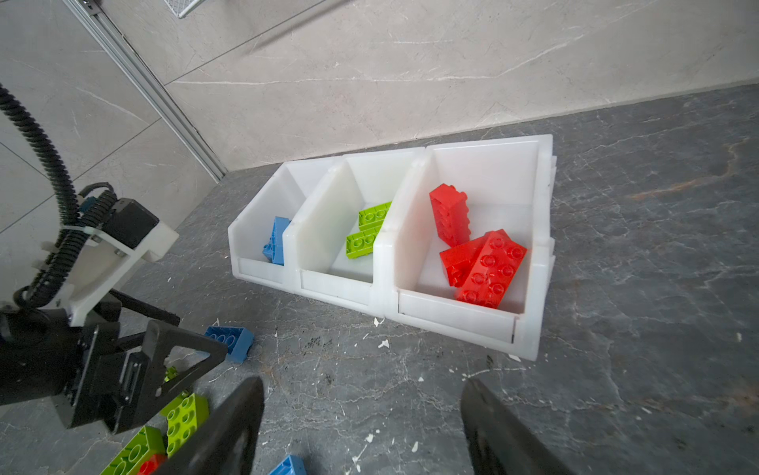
Please say whether the blue brick seen at (238, 337) lies to the right of the robot's hand.
[1] Yes
[2] No
-> 2
Gripper-frame vertical error to the lime green brick seen at (185, 418)?
[1] down: 18.7 cm
[2] up: 18.7 cm
-> 1
How far must the jaws travel forward to reach the level of the blue brick seen at (238, 337)?
[1] 28.2 cm
[2] 18.0 cm
-> 2
How far does the arm still need to advance before the fingertips are even with the lime green brick seen at (185, 418)?
[1] 6.7 cm
[2] 10.3 cm
-> 2
Relative to the TCP, is the lime green brick seen at (185, 418) off to the right?
[1] Yes
[2] No
-> 2
